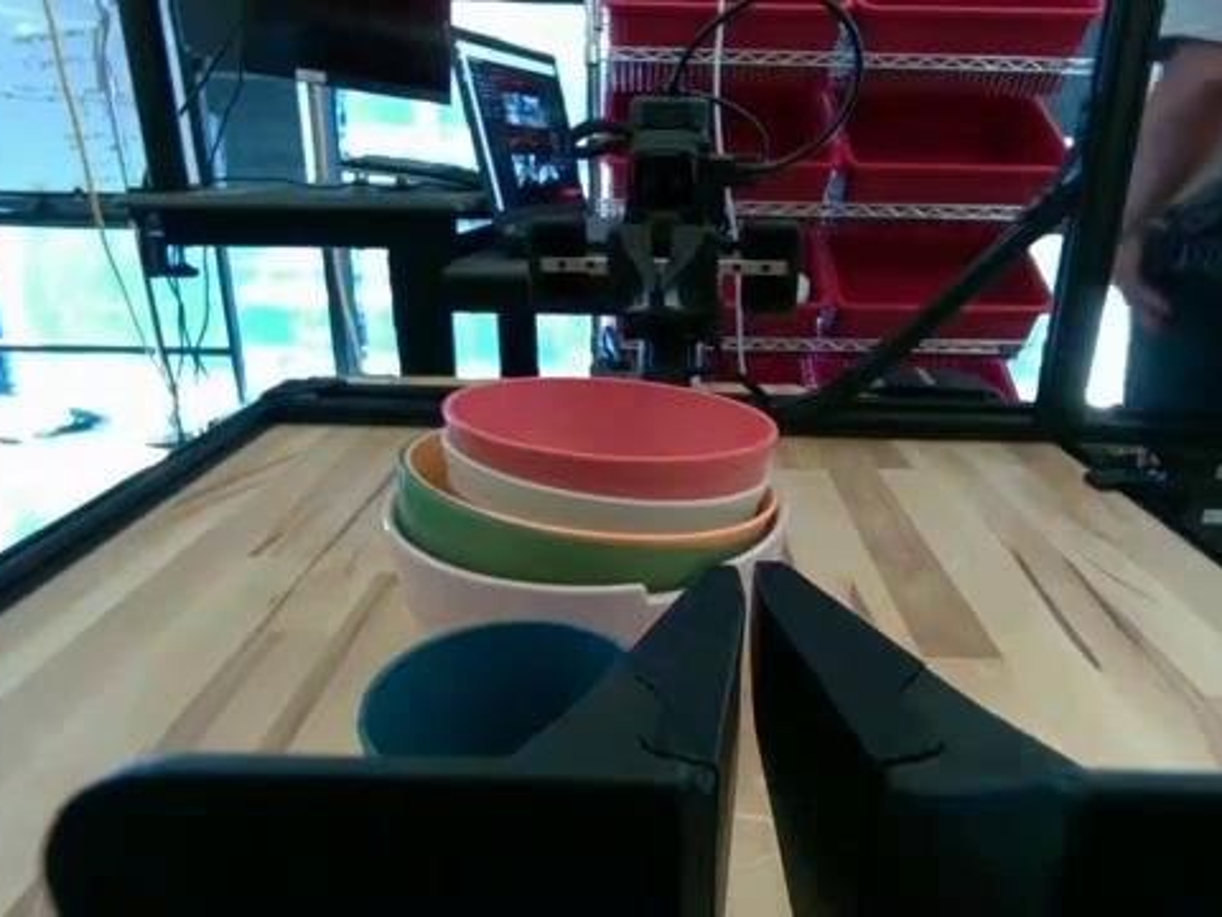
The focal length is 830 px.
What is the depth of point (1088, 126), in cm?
70.6
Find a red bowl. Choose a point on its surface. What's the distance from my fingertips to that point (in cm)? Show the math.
Where the fingertips would meet: at (737, 612), depth: about 11.0 cm
Red bowl: at (612, 436), depth: about 43.0 cm
Forward = object depth - fingertip depth = 43.0 - 11.0 = 32.0 cm
Right of the fingertips: about -3.6 cm
Down from the fingertips: about -3.5 cm
Straight-line distance = sqrt(forward^2 + right^2 + down^2) = sqrt(32.0^2 + (-3.6)^2 + (-3.5)^2) = 32.4 cm
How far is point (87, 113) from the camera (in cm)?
338.2
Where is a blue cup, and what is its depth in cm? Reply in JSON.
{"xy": [482, 686], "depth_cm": 25.2}
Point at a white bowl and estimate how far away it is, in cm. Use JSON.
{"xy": [510, 495], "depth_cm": 31.1}
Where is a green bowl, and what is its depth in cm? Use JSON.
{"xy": [487, 543], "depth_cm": 30.8}
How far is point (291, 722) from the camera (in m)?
0.365
